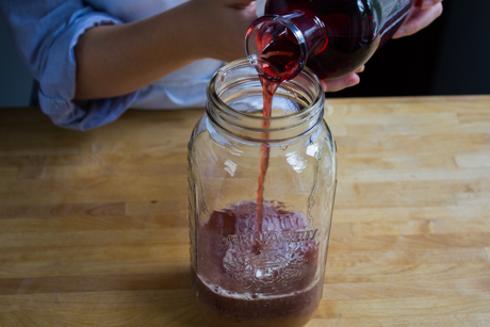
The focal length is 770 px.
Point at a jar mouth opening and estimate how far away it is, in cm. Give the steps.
Location: (280, 90)
Endpoints: (207, 90), (323, 97)
Span in pixels = sqrt((323 - 207)**2 + (97 - 90)**2) = 116 px
Actual span ~ 8.5 cm
Distance from the camera = focal length * actual span / span in pixels = 770 * 8.5 / 116 = 56.4 cm
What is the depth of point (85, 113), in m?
0.798
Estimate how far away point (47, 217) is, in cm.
71.3
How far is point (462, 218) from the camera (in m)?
0.721
